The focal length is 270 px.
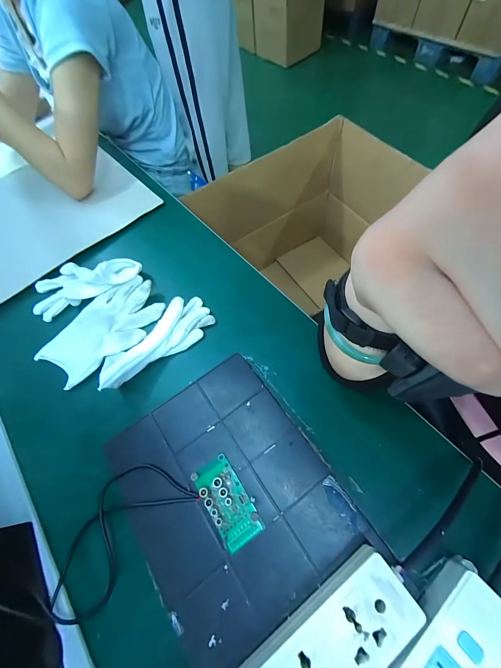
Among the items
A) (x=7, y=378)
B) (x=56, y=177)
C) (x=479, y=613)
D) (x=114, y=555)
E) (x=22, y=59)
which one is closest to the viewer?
(x=479, y=613)

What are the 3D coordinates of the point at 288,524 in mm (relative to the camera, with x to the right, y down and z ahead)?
(36, 185, 261)

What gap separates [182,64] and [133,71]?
1.721ft

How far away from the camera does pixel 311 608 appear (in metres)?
0.216

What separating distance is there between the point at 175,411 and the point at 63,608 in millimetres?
205

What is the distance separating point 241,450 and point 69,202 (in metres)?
0.565

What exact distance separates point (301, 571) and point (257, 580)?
4.1 cm

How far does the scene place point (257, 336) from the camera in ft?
1.223

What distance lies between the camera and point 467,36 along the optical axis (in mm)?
1564

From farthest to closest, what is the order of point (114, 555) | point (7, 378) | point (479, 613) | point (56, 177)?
1. point (56, 177)
2. point (7, 378)
3. point (114, 555)
4. point (479, 613)

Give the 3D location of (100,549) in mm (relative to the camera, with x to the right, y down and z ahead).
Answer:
(-154, 222, 277)

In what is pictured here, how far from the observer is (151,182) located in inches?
20.56

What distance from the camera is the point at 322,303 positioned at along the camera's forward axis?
0.863 m

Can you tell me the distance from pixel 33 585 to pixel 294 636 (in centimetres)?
24.1

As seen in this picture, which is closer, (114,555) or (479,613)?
(479,613)

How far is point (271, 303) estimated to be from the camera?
1.301 feet

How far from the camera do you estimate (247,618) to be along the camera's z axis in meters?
0.237

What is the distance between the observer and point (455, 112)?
1712mm

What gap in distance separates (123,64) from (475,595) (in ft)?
2.816

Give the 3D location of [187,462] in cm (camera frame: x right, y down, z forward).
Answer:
(-6.7, 13.8, 28.8)

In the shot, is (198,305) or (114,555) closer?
(114,555)

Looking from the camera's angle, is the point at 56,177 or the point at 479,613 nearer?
the point at 479,613

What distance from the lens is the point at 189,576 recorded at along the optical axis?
0.820 ft
